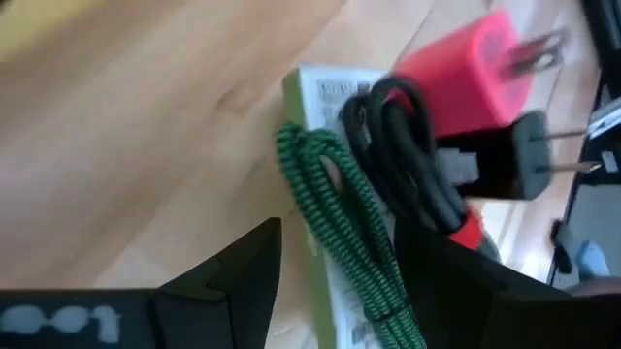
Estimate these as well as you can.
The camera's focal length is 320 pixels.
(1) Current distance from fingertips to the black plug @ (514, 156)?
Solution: roughly 0.069 m
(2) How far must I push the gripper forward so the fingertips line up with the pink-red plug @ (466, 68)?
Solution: roughly 0.011 m
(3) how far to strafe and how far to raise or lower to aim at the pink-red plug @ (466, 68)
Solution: 0.040 m to the right, then 0.054 m up
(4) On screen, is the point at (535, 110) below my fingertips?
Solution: no
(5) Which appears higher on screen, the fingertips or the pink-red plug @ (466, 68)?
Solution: the pink-red plug @ (466, 68)
